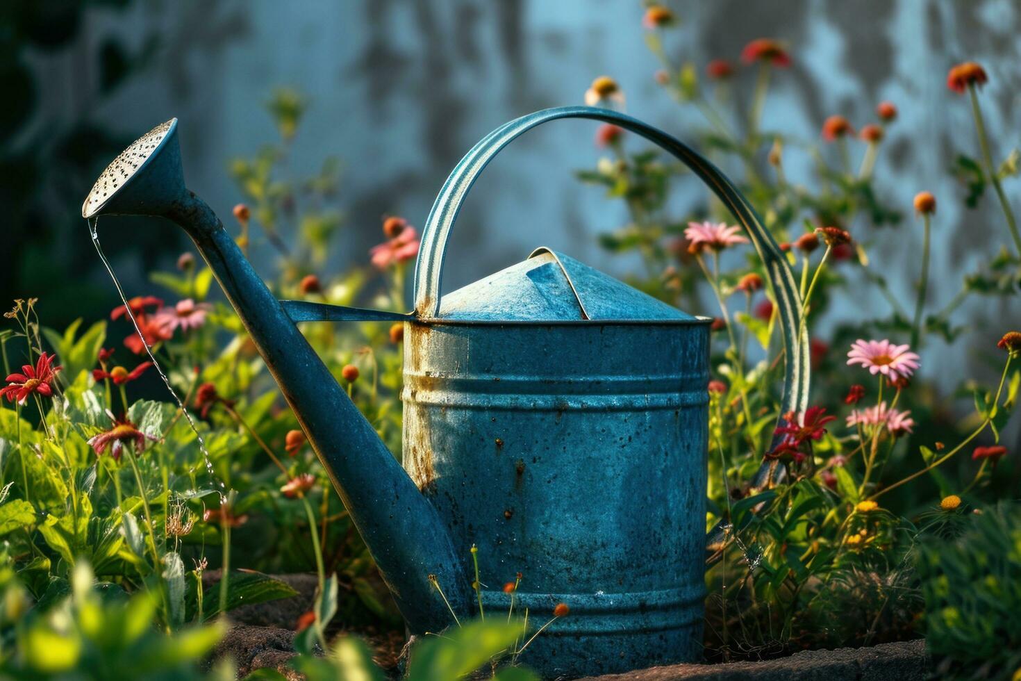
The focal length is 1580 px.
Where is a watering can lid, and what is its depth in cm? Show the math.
Location: (554, 295)
Edges: (444, 295), (708, 320)
Span in the image = sqrt((708 - 444)^2 + (320 - 295)^2) = 265 px
Actual span ≈ 19.5 cm
Distance = focal length * actual span / span in the image = 1580 * 19.5 / 265 = 116.3 cm
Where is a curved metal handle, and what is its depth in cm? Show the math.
Location: (684, 156)
Edges: (449, 180), (794, 284)
Span in the image = sqrt((794 - 449)^2 + (284 - 180)^2) = 360 px
Actual span ≈ 28.5 cm
Distance = focal length * actual span / span in the image = 1580 * 28.5 / 360 = 125.1 cm
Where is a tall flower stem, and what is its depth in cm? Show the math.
Location: (959, 446)
Edges: (870, 498), (1010, 365)
Span in the image = sqrt((1010 - 870)^2 + (498 - 365)^2) = 193 px
Actual span ≈ 15.0 cm
Distance = focal length * actual span / span in the image = 1580 * 15.0 / 193 = 122.8 cm
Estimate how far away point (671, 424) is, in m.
1.16
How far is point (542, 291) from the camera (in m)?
1.16
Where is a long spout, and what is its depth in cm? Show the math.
Location: (312, 404)
Edges: (144, 138), (458, 611)
Span in the image = sqrt((458 - 144)^2 + (611 - 138)^2) = 568 px
Actual span ≈ 39.7 cm
Distance = focal length * actual span / span in the image = 1580 * 39.7 / 568 = 110.4 cm
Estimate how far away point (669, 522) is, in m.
1.16
